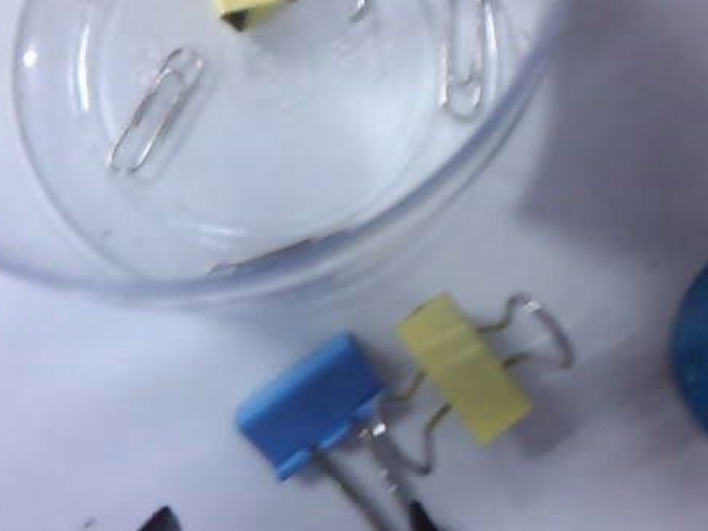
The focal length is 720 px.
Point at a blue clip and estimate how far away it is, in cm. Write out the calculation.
Position in the image: (310, 406)
Edges: (258, 446), (368, 364)
Size in pixels = sqrt((368 - 258)^2 + (446 - 364)^2) = 137 px
Actual size ≈ 2.5 cm
Distance = focal length * actual size / size in pixels = 720 * 2.5 / 137 = 13.1 cm
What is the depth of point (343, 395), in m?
0.132
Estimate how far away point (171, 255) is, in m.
0.141
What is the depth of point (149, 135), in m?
0.144
